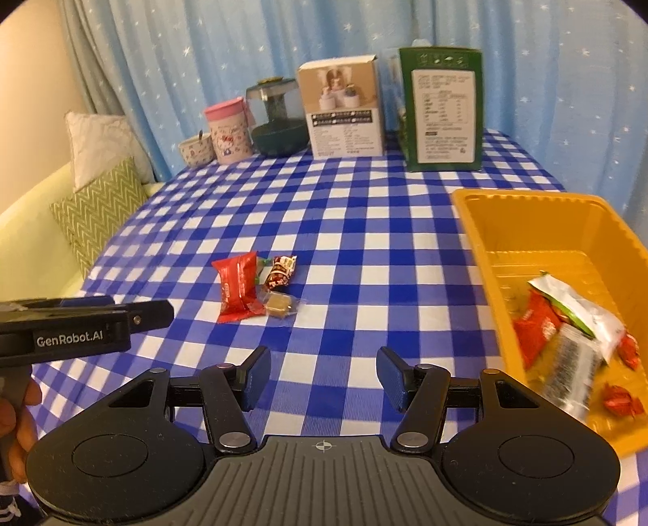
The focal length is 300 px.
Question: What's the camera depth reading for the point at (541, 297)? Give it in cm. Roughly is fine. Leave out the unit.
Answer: 21

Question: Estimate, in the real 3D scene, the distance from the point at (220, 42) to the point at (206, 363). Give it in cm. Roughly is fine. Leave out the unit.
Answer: 96

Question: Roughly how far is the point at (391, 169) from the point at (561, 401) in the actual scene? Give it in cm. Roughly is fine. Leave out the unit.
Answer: 43

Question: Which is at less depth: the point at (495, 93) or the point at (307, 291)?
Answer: point at (307, 291)

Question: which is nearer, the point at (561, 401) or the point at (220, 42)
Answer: point at (561, 401)

